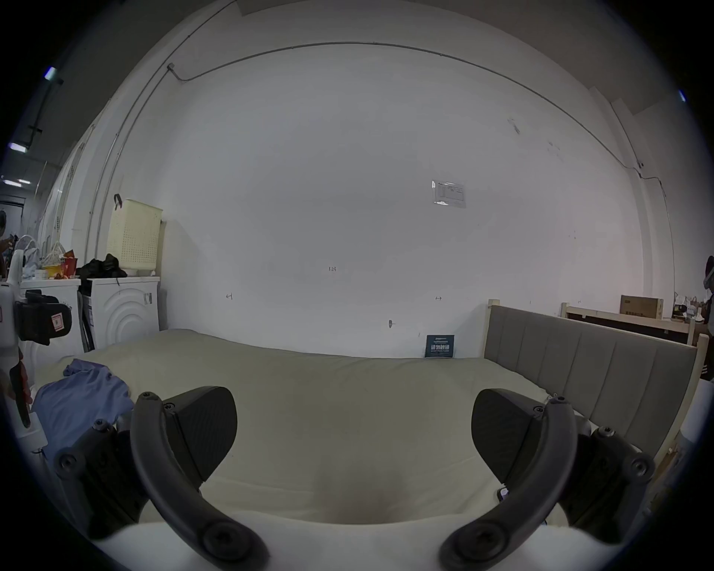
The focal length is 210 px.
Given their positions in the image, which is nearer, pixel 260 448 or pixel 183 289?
pixel 260 448

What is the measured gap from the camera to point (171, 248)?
1143 mm

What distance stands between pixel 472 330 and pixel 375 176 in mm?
1092

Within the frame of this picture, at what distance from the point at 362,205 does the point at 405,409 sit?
101.8 cm

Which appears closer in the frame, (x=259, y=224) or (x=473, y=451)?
(x=473, y=451)

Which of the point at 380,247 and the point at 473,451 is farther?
the point at 380,247

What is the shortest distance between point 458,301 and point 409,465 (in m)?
0.979

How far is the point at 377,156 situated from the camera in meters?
1.129

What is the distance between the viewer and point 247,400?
0.556m

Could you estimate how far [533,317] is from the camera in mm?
701

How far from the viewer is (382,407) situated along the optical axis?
0.606 meters

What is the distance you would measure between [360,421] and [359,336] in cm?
63.0

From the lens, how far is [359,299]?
114.6 cm

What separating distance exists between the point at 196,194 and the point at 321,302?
1.216 metres

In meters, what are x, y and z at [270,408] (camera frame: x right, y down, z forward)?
(-0.262, 0.372, 0.537)

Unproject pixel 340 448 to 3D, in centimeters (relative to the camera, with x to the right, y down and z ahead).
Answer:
(-4.0, 39.1, 41.0)

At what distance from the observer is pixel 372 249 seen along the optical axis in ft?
3.747

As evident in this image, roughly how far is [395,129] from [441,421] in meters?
1.544

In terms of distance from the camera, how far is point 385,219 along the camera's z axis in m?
1.139

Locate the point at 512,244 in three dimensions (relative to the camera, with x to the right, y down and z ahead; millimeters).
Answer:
(1026, -277, 1139)

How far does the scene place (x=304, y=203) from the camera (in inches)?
44.72
